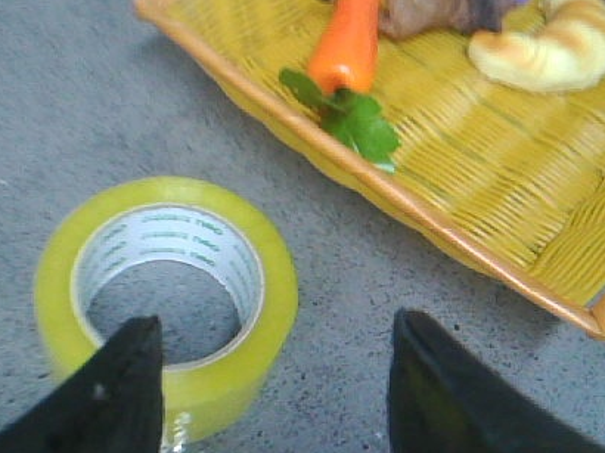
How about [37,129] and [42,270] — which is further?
[37,129]

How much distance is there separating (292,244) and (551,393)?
146 mm

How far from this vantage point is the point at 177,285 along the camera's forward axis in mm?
354

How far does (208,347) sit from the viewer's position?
0.34 m

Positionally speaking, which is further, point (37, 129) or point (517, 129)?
point (517, 129)

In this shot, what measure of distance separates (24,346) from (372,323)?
16.3cm

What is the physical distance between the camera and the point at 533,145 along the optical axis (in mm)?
447

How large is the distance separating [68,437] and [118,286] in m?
0.28

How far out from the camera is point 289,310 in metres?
0.31

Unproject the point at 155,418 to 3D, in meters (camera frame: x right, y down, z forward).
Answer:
(-0.022, 0.028, 0.108)

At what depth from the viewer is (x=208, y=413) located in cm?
29.2

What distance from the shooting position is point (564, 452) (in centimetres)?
7.5

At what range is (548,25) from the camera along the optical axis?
0.47 m

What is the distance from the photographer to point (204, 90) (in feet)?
1.38

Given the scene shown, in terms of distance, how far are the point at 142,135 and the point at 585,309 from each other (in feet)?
0.78

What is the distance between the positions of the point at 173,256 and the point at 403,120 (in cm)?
16.6

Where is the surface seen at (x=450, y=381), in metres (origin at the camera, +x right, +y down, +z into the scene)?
(0.018, 0.019, 0.090)

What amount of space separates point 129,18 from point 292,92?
0.393 feet

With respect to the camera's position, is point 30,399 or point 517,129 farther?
point 517,129

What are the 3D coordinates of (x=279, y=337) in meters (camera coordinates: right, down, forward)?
(-0.010, 0.045, 0.302)

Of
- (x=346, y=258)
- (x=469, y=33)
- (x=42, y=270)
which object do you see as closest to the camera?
(x=42, y=270)

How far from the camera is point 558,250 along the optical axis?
396 mm

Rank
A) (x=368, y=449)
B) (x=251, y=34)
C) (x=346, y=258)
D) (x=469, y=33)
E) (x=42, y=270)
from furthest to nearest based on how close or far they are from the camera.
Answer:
(x=469, y=33), (x=251, y=34), (x=346, y=258), (x=368, y=449), (x=42, y=270)
